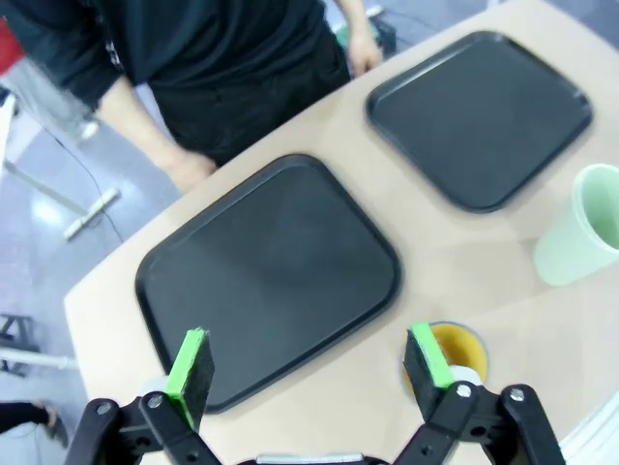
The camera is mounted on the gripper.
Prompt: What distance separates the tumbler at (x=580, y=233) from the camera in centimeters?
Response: Approximately 23.7cm.

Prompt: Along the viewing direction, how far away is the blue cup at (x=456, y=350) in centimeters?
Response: 26.8cm from the camera.

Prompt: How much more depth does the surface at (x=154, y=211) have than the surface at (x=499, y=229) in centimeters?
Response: Estimated 127.8cm.

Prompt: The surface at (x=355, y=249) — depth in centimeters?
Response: It's 43.5cm away.

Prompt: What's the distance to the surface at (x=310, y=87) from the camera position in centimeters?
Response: 57.0cm, roughly.

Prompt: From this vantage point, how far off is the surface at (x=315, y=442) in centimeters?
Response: Approximately 36.4cm.

